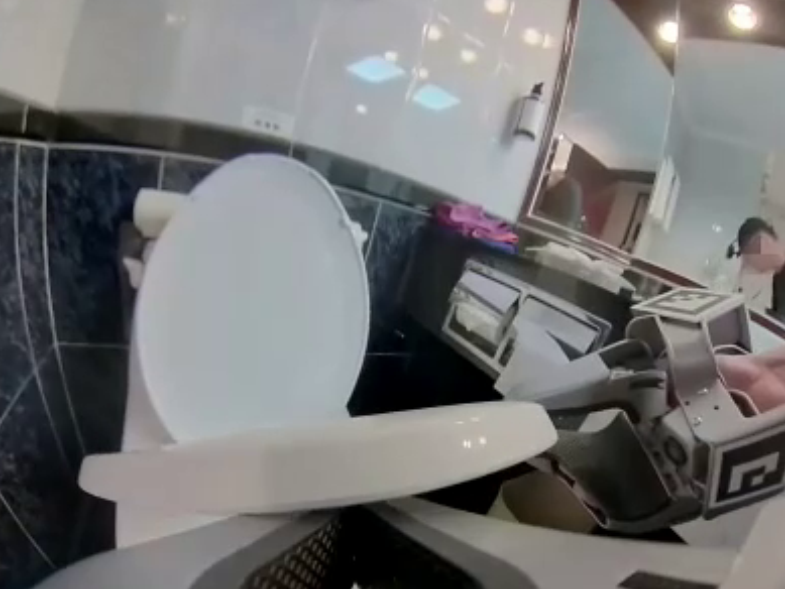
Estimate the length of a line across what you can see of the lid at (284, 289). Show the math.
True size ~ 34.2 cm
Edges: (135, 309), (366, 279)
Apparent size = sqrt((366 - 135)**2 + (309 - 279)**2) = 233 px
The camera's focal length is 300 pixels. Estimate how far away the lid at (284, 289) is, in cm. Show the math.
Distance from the camera = focal length * true size / apparent size = 300 * 34.2 / 233 = 44.0 cm
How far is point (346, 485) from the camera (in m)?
0.080
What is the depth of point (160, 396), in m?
0.394
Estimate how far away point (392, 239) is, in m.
0.719
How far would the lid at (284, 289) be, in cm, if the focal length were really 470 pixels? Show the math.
Distance from the camera = focal length * true size / apparent size = 470 * 34.2 / 233 = 69.0 cm
